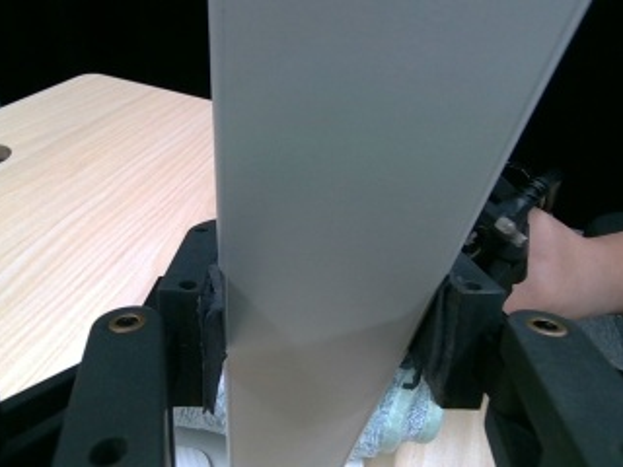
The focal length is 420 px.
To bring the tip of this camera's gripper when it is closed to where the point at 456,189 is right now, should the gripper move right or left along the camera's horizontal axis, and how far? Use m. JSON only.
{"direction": "right", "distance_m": 0.022}

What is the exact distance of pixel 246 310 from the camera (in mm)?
85

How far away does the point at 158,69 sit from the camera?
3.132ft

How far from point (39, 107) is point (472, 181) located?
596 millimetres

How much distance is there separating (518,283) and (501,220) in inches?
2.41

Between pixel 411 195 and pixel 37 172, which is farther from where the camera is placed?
pixel 37 172

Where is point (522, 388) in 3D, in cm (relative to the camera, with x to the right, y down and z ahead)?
(3.1, 2.3, 6.5)

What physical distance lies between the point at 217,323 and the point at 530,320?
2.23 inches

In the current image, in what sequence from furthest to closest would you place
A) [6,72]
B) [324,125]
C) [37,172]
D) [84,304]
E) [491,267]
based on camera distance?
[6,72], [37,172], [84,304], [491,267], [324,125]

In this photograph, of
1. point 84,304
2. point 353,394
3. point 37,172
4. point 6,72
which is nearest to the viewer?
point 353,394

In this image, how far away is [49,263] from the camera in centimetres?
31.1

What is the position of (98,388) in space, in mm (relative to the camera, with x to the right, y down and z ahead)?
(-28, 20, 53)

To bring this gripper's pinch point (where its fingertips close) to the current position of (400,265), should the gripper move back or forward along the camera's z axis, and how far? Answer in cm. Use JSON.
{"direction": "back", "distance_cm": 3.6}

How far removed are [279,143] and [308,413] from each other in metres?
0.08

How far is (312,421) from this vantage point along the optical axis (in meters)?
0.12

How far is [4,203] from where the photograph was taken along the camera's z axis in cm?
35.9

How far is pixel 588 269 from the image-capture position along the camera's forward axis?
25.6 centimetres

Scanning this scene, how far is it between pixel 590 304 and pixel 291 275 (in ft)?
0.81

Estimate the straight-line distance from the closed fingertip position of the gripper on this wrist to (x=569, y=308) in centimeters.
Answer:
20.2

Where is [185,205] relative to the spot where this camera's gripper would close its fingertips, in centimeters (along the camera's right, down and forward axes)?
(-11.8, -3.4, 27.6)

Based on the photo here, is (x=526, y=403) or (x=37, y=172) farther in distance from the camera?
(x=37, y=172)

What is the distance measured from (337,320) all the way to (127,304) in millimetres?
248

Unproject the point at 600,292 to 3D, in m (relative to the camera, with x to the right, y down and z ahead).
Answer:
(0.168, 0.035, 0.260)

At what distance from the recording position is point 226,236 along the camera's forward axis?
0.07 meters

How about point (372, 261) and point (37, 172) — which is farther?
point (37, 172)

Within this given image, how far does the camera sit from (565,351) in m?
0.07

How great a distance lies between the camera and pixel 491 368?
7.9 cm
